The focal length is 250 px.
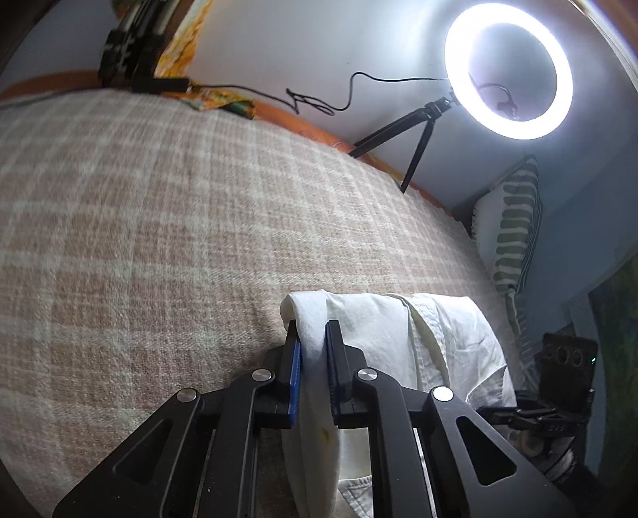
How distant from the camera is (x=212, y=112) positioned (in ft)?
0.795

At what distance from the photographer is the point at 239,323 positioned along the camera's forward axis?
148 mm

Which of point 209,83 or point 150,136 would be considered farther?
point 209,83

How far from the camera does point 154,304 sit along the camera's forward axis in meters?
0.124

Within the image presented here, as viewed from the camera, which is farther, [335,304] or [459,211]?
[459,211]

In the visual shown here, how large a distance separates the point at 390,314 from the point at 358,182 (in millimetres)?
240

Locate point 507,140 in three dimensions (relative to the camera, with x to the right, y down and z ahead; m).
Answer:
(0.539, -0.348, 0.460)

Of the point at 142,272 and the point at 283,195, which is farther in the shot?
the point at 283,195

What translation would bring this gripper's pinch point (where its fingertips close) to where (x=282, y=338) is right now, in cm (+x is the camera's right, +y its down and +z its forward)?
(-2.3, 1.6, 2.6)

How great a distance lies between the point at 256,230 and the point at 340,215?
0.108 meters

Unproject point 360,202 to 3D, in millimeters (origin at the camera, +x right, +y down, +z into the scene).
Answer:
(57, -81, 311)

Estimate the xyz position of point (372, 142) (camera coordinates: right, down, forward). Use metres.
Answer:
(0.097, -0.212, 0.380)

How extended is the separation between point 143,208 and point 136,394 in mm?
130

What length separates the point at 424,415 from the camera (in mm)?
60

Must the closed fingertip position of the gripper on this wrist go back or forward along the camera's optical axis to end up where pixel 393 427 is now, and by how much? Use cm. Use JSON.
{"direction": "back", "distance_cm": 7.9}

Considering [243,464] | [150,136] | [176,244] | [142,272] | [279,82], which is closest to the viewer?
[243,464]

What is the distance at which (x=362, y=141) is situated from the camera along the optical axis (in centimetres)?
39.4

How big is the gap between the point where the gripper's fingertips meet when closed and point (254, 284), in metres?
0.062

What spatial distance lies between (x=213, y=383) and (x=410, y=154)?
56.4 cm

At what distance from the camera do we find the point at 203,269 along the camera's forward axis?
6.05 inches

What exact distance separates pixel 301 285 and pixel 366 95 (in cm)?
37.2

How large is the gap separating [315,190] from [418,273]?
0.180 metres

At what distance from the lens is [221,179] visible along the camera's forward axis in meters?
0.198

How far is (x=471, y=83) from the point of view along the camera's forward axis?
256mm

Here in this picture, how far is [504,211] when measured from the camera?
0.640m

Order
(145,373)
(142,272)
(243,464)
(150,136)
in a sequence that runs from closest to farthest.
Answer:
(243,464) → (145,373) → (142,272) → (150,136)

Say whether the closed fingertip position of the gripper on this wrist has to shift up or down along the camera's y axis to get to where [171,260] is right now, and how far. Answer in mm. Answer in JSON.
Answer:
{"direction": "up", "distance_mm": 37}
